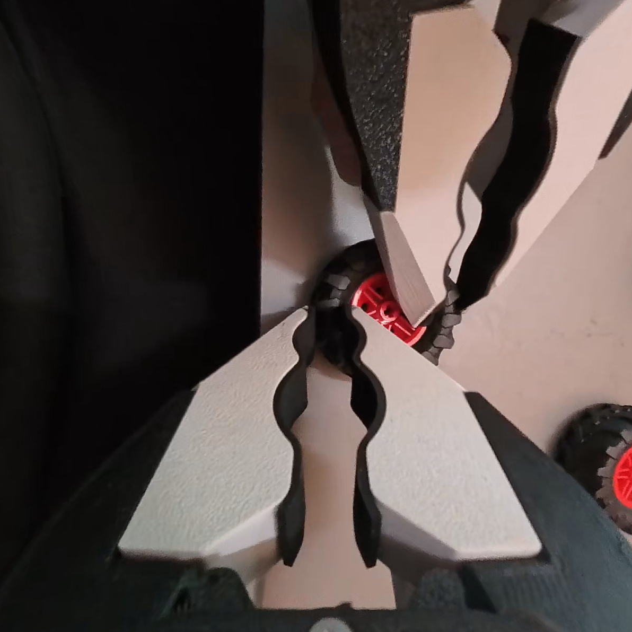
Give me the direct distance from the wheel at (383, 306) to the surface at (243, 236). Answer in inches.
About 2.7 in.
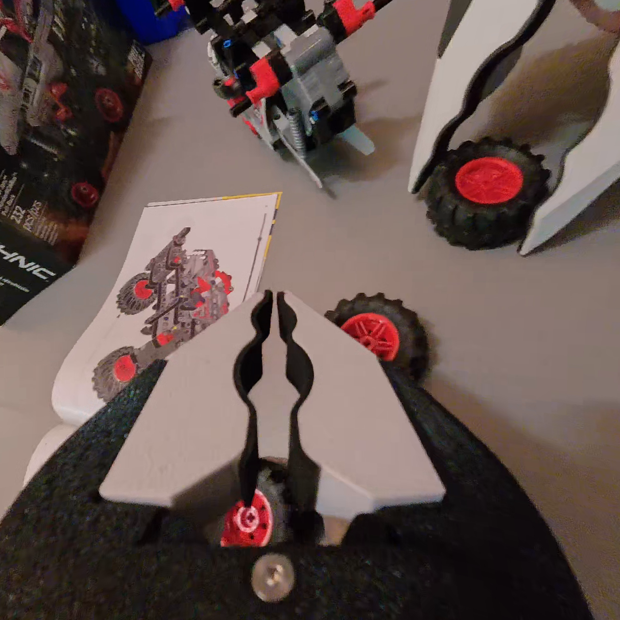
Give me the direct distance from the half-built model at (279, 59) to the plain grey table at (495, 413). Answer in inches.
About 7.8 in.
